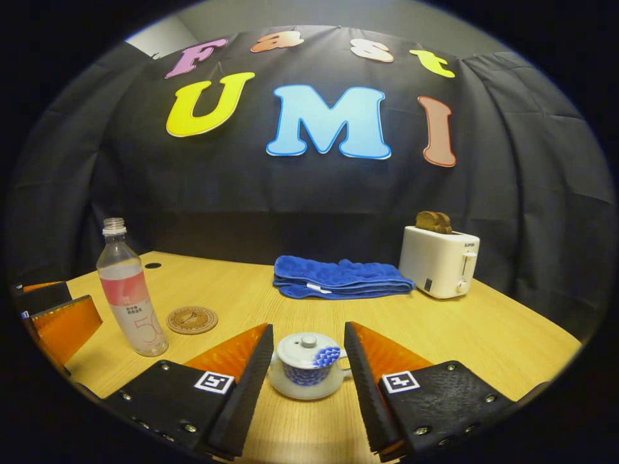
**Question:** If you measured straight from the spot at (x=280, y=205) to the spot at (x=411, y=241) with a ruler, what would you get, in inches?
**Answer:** 15.5 in

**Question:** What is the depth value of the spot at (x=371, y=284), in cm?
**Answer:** 44.1 cm

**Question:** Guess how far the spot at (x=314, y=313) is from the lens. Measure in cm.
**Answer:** 35.5 cm

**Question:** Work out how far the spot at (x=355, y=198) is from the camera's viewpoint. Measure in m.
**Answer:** 0.598 m

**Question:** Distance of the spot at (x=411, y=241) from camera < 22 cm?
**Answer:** no

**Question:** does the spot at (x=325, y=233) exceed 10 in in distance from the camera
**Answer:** yes

